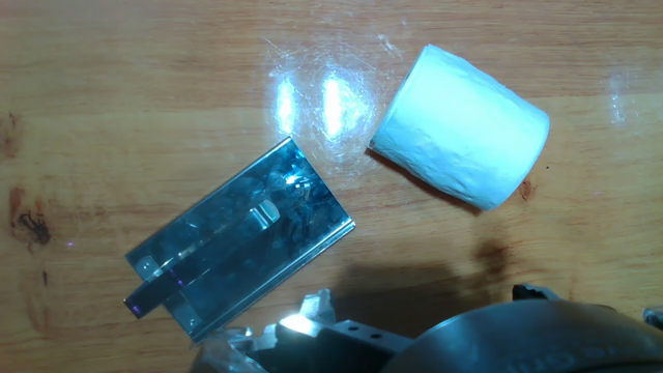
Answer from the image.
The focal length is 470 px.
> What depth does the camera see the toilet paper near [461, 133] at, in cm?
33.9 centimeters
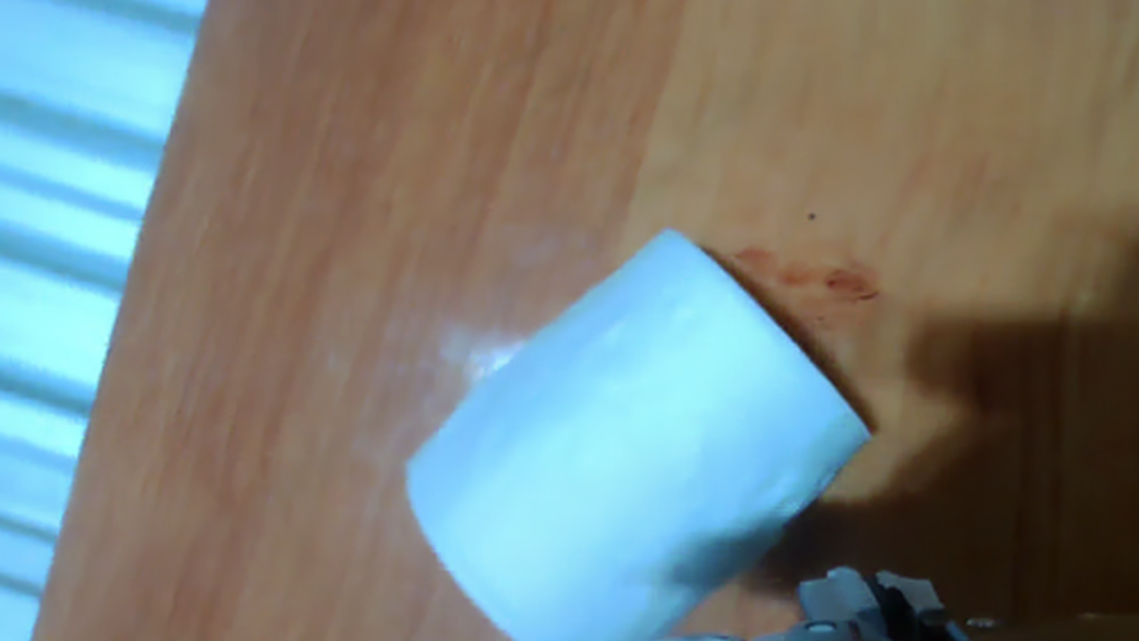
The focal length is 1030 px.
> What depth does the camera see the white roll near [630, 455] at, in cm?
27.4 centimeters
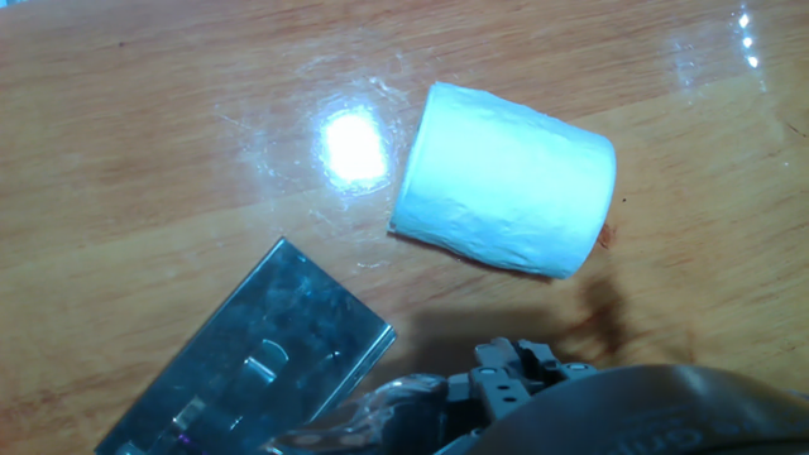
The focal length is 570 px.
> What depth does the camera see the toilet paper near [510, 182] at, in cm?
30.4 centimeters
